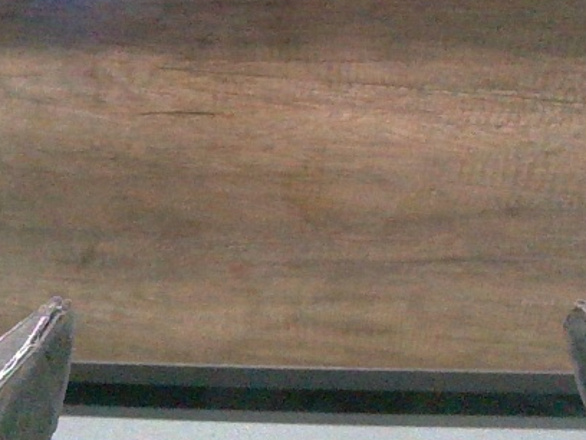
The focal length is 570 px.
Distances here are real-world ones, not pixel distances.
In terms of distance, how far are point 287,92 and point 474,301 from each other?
0.871ft

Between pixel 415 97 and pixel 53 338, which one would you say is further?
pixel 415 97

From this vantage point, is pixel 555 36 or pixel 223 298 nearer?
pixel 555 36

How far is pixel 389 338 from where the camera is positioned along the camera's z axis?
0.574 m

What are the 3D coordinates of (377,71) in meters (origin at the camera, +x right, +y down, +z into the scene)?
(0.062, -0.111, 0.425)

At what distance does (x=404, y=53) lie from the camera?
0.418m

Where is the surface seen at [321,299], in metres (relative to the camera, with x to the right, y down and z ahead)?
(0.026, 0.075, 0.545)

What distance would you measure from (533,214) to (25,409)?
18.61 inches

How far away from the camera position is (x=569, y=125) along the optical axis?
44.7 centimetres

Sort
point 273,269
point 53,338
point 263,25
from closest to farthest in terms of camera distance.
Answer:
point 53,338, point 263,25, point 273,269

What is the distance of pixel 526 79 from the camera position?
42.8cm

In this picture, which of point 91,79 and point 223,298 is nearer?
point 91,79

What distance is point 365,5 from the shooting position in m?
0.400

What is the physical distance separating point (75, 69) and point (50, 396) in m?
0.387

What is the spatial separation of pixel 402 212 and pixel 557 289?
0.545 feet

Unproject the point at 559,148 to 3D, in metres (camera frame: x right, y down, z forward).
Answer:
(0.210, -0.057, 0.457)

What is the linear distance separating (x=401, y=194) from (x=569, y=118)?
140 mm

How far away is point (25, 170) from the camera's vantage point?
47.0 cm

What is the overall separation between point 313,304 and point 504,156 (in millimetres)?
217

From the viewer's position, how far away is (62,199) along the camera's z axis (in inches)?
19.09

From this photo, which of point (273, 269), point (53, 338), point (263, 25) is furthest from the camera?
point (273, 269)

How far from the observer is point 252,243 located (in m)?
0.509

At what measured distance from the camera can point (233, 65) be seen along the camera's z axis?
16.67 inches
